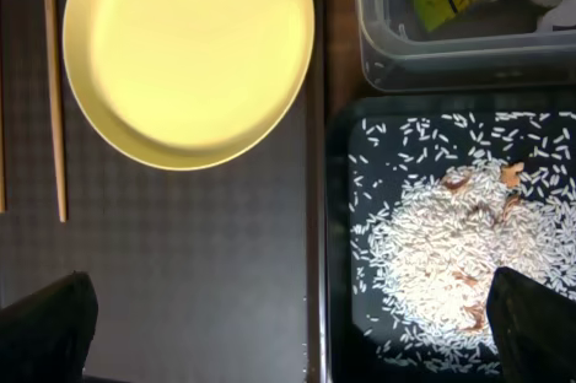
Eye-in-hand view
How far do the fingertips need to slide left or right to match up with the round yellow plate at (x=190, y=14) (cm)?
left 6.8
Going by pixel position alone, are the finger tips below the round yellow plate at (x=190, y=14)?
yes
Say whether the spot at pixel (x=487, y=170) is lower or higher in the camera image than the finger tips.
higher
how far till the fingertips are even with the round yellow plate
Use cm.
23.1
